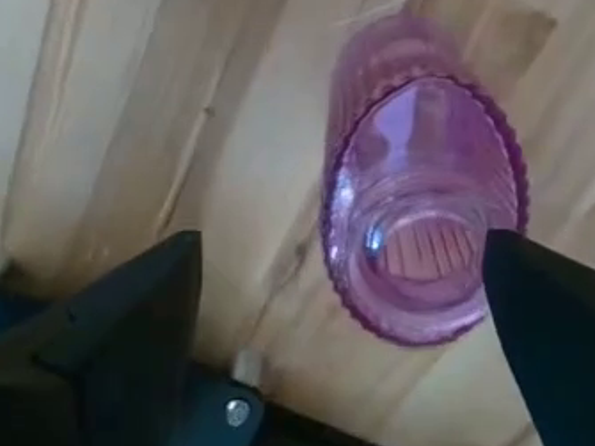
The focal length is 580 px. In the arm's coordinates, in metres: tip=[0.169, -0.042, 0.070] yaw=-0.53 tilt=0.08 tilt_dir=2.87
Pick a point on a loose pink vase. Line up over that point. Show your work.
Loose pink vase: at (425, 210)
Going straight down, the gripper lands at: (352, 231)
Error right in the image: about 0.015 m
Error up in the image: about 0.004 m
Image right, in the arm's axes = (cos(yaw), sin(yaw)) = (cos(-0.53), sin(-0.53)) = (0.863, -0.506)
Image up, in the arm's axes = (-sin(yaw), cos(yaw)) = (0.506, 0.863)
Move = error right * image right + error up * image up = 0.015 * (0.863, -0.506) + 0.004 * (0.506, 0.863) = (0.015, -0.004) m
Target = tip + move = (0.169, -0.042) + (0.015, -0.004) = (0.184, -0.046) m
Distance to move = sqrt(0.015^2 + (-0.004)^2) = 0.016 m
Already lined up (within 0.02 m)? 0.016 < 0.02, so yes
